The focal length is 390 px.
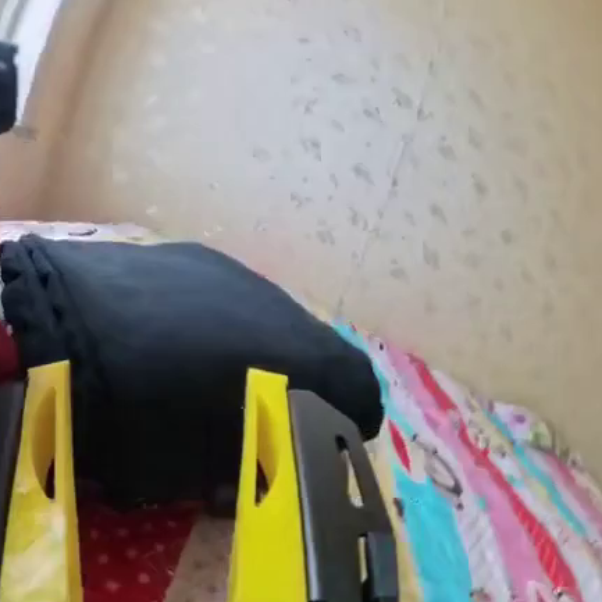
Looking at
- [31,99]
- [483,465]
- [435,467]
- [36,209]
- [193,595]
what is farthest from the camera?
[36,209]

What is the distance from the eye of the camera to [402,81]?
1.675 metres

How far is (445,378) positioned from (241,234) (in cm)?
111.4

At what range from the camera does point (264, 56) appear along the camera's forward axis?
5.391 ft

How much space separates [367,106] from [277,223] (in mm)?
666

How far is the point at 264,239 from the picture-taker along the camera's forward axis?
1765 millimetres

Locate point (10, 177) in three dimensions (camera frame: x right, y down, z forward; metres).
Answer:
(-1.178, -0.603, 1.354)

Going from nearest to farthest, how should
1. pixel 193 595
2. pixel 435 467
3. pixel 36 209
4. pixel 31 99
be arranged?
1. pixel 193 595
2. pixel 435 467
3. pixel 31 99
4. pixel 36 209

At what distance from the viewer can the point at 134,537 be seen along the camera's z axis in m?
0.254

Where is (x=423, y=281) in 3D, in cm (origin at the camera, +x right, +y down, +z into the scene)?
(55.3, -9.8, 180.3)

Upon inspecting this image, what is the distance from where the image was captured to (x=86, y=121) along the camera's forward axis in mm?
1658

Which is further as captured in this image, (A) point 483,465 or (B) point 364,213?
(B) point 364,213

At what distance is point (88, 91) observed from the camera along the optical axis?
5.356 feet

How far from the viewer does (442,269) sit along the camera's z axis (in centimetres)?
179.6

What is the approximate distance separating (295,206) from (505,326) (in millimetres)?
1115

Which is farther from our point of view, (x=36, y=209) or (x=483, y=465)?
(x=36, y=209)

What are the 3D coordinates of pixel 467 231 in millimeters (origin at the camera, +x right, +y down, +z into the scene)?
(763, -326, 1776)

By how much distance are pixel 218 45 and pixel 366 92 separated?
0.674 m

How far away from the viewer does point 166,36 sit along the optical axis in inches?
63.36

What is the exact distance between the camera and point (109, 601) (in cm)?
18.7

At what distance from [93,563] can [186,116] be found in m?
1.828

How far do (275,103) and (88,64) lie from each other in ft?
3.098

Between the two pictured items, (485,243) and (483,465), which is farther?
(485,243)
